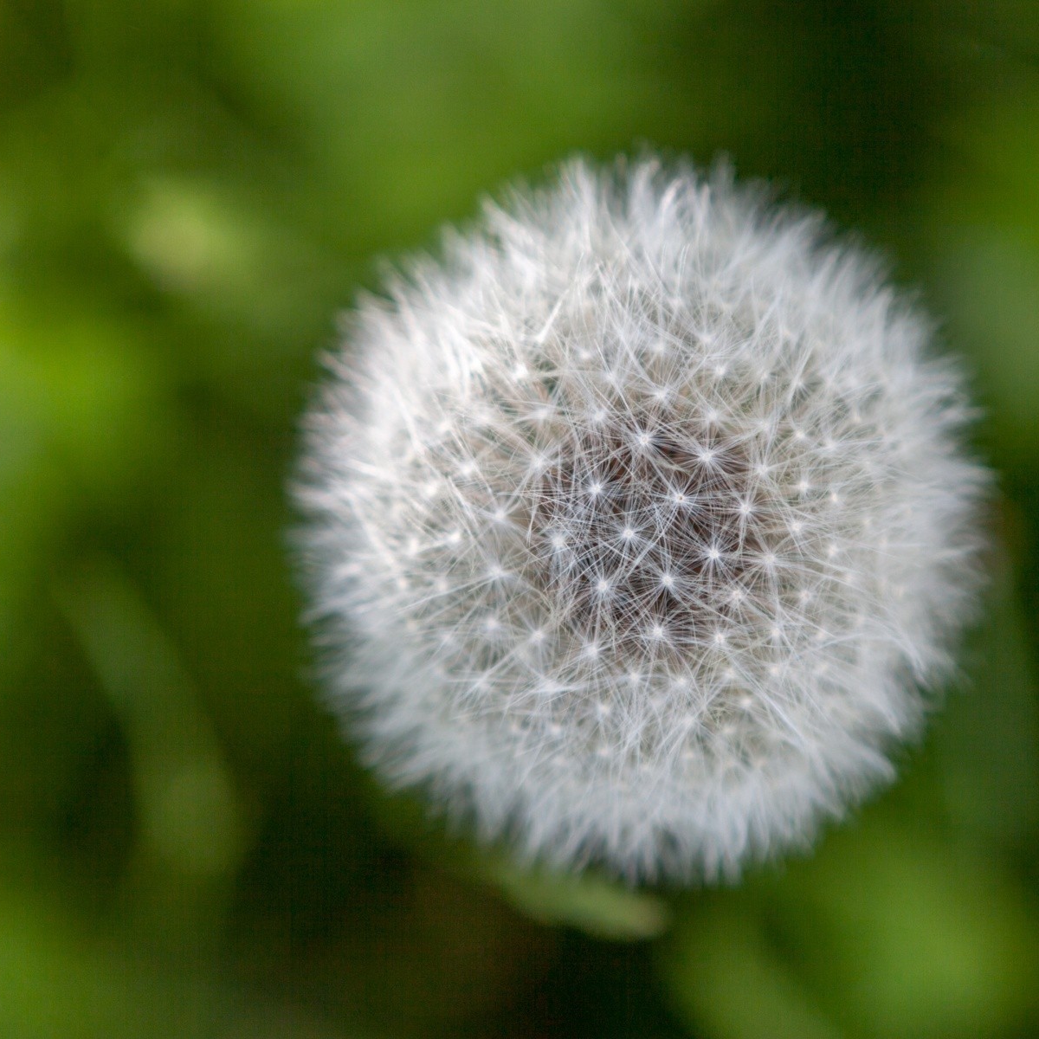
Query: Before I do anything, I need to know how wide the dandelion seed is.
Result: 4.4 centimeters.
